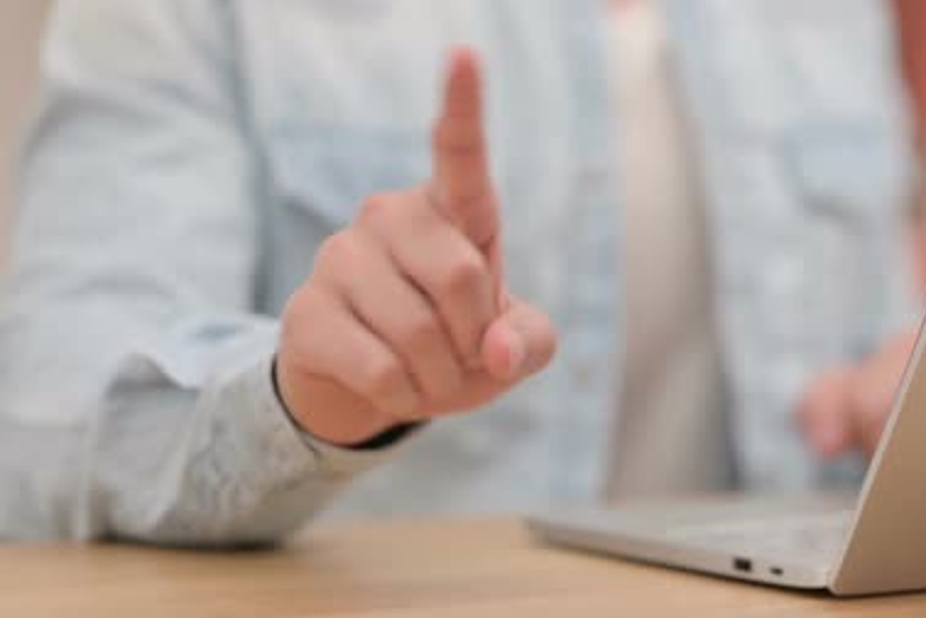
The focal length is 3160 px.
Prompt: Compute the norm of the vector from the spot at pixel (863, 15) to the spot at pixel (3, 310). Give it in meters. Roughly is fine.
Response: 0.6

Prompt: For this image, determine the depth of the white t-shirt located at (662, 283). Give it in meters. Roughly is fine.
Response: 1.6

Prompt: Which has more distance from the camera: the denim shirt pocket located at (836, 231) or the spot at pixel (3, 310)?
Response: denim shirt pocket located at (836, 231)

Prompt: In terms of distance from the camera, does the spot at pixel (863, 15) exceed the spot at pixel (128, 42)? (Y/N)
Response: Y

